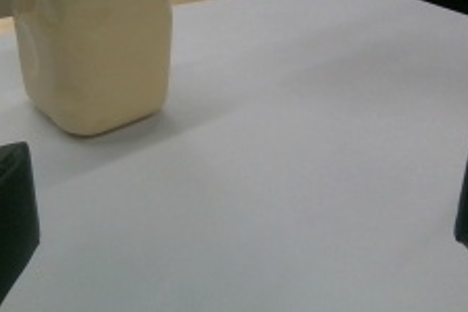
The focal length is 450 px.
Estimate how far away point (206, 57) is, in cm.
41.7
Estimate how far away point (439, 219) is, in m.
0.257
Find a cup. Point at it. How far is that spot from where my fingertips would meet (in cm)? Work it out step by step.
Where the fingertips would meet: at (241, 159), depth ≈ 11.4 cm
Cup: at (88, 30), depth ≈ 25.0 cm
Forward = object depth - fingertip depth = 25.0 - 11.4 = 13.6 cm
Right of the fingertips ≈ -7.3 cm
Down from the fingertips ≈ -6.2 cm
Straight-line distance = sqrt(forward^2 + right^2 + down^2) = sqrt(13.6^2 + (-7.3)^2 + (-6.2)^2) = 16.6 cm
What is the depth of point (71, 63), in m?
0.259
